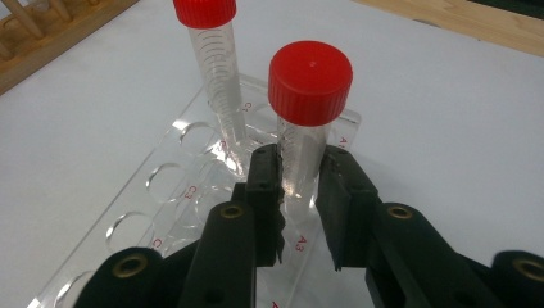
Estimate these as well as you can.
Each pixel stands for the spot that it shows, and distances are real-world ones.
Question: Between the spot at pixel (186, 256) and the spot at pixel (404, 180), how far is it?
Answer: 167 millimetres

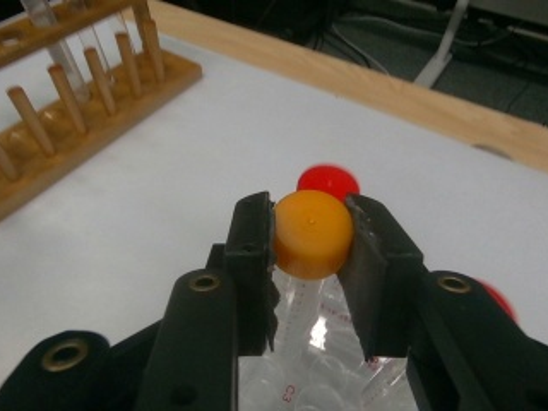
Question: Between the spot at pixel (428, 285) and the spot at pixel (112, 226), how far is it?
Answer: 238 millimetres

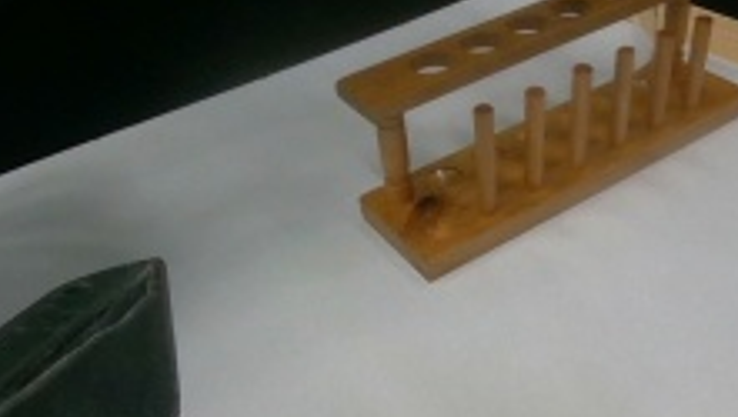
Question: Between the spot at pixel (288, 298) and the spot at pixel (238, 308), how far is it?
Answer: 24 millimetres

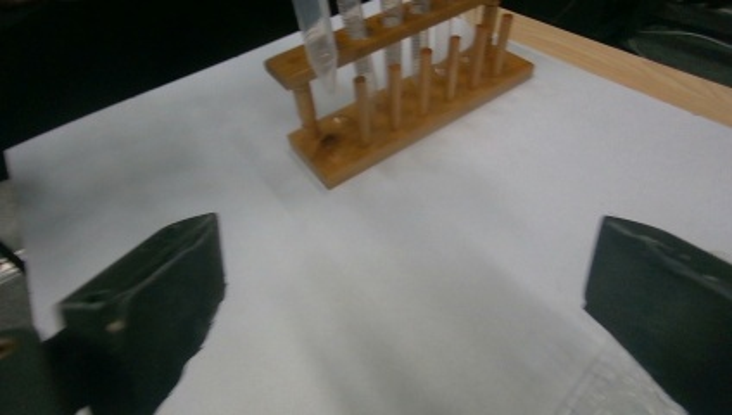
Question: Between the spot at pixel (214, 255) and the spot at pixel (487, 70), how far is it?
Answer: 340 millimetres

